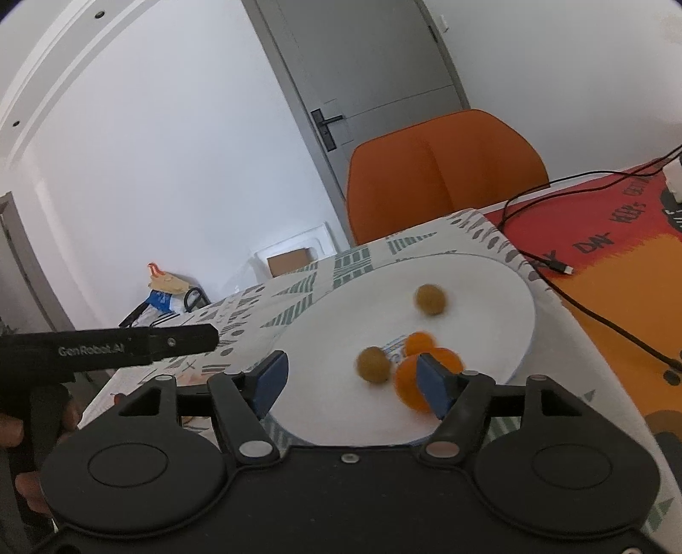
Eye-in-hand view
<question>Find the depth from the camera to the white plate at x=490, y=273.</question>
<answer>The z-distance from the camera to the white plate at x=490, y=273 is 23.3 cm.</answer>
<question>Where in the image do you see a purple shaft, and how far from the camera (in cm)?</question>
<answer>I can't tell, because I don't see any purple shaft.</answer>
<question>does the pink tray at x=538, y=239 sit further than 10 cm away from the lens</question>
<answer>I can't spot any pink tray.</answer>
